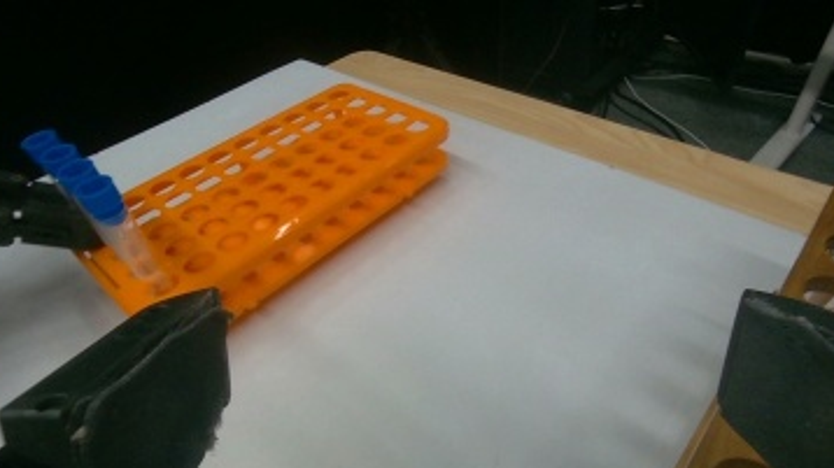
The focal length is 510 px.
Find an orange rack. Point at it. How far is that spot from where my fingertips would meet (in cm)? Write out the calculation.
Where the fingertips would meet: pixel (460, 308), depth: about 11.2 cm
Orange rack: pixel (255, 206), depth: about 32.2 cm
Ahead = object depth - fingertip depth = 32.2 - 11.2 = 21.0 cm
Right of the fingertips: about -11.4 cm
Down from the fingertips: about -5.3 cm
Distance = sqrt(ahead^2 + right^2 + down^2) = sqrt(21.0^2 + (-11.4)^2 + (-5.3)^2) = 24.5 cm
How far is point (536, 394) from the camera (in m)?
0.259
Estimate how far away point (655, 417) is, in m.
0.243
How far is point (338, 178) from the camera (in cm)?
32.7
